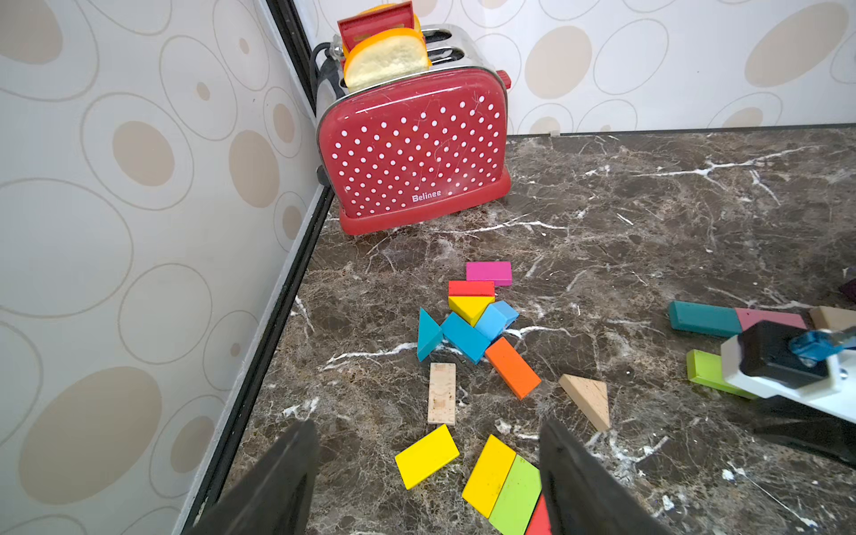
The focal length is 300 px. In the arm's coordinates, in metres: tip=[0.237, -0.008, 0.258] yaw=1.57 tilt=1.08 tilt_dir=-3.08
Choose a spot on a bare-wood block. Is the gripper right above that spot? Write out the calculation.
Bare-wood block: pixel (441, 383)
Where the gripper would land: (453, 473)
Error right in the picture ≈ -0.009 m
Error up in the picture ≈ 0.079 m
Picture right, in the arm's axes = (cos(yaw), sin(yaw)) = (cos(1.57), sin(1.57)) = (0.001, 1.000)
Picture up, in the arm's axes = (-sin(yaw), cos(yaw)) = (-1.000, 0.001)
Move = error right · picture right + error up · picture up = -0.009 · (0.001, 1.000) + 0.079 · (-1.000, 0.001) = (-0.079, -0.009) m
New position = tip + move = (0.237, -0.008) + (-0.079, -0.009) = (0.158, -0.017) m
Distance to move = √((-0.079)² + (-0.009)²) = 0.080 m
Lined up (within 0.02 m)? 0.080 ≥ 0.02, so no
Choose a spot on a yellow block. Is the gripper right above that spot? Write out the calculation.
Yellow block: pixel (432, 452)
Where the gripper would land: (453, 473)
Error right in the picture ≈ -0.020 m
Error up in the picture ≈ 0.016 m
Picture right, in the arm's axes = (cos(yaw), sin(yaw)) = (cos(1.57), sin(1.57)) = (0.001, 1.000)
Picture up, in the arm's axes = (-sin(yaw), cos(yaw)) = (-1.000, 0.001)
Move = error right · picture right + error up · picture up = -0.020 · (0.001, 1.000) + 0.016 · (-1.000, 0.001) = (-0.016, -0.020) m
New position = tip + move = (0.237, -0.008) + (-0.016, -0.020) = (0.221, -0.028) m
Distance to move = √((-0.016)² + (-0.020)²) = 0.026 m
Lined up (within 0.02 m)? 0.026 ≥ 0.02, so no
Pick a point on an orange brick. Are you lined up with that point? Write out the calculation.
Orange brick: pixel (518, 376)
Where the gripper would land: (453, 473)
Error right in the picture ≈ 0.076 m
Error up in the picture ≈ 0.083 m
Picture right, in the arm's axes = (cos(yaw), sin(yaw)) = (cos(1.57), sin(1.57)) = (0.001, 1.000)
Picture up, in the arm's axes = (-sin(yaw), cos(yaw)) = (-1.000, 0.001)
Move = error right · picture right + error up · picture up = 0.076 · (0.001, 1.000) + 0.083 · (-1.000, 0.001) = (-0.083, 0.076) m
New position = tip + move = (0.237, -0.008) + (-0.083, 0.076) = (0.154, 0.068) m
Distance to move = √((-0.083)² + 0.076²) = 0.113 m
Lined up (within 0.02 m)? 0.113 ≥ 0.02, so no
